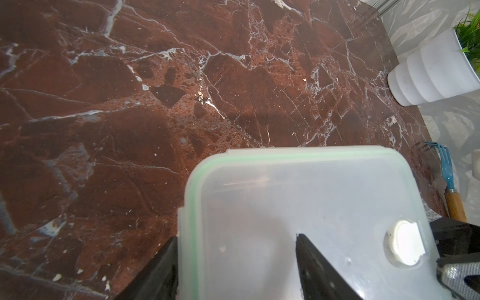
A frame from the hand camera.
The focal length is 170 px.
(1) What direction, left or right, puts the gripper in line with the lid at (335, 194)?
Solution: Right, judging by the image.
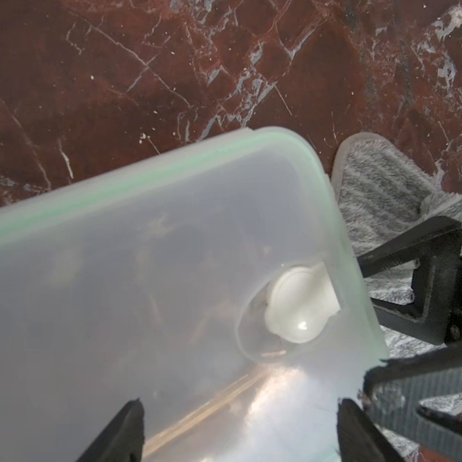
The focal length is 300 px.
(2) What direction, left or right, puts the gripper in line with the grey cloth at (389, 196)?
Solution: Right, judging by the image.
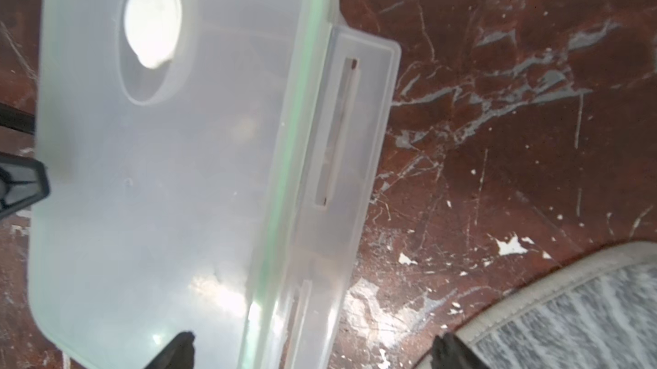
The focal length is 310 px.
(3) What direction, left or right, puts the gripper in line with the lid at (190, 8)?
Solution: Left, judging by the image.
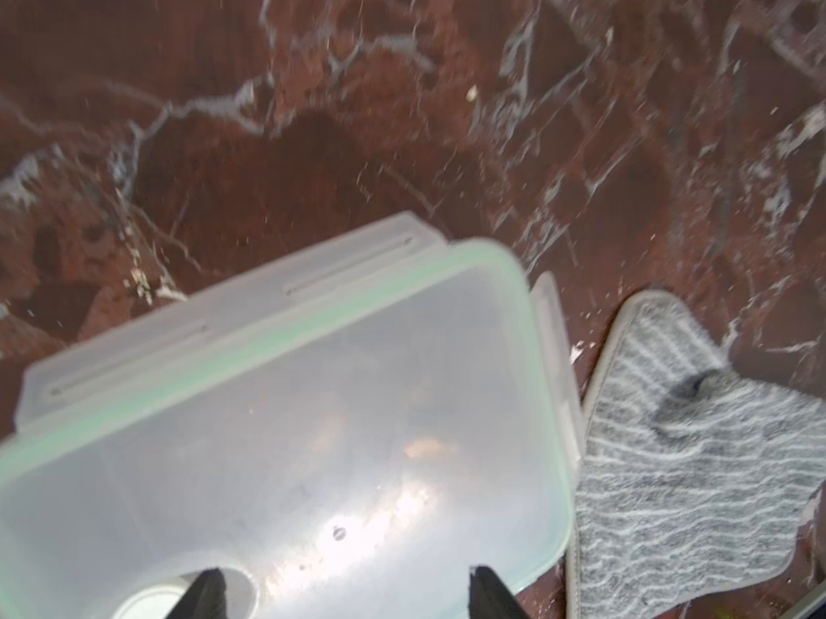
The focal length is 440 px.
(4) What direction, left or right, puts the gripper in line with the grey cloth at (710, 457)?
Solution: Right, judging by the image.
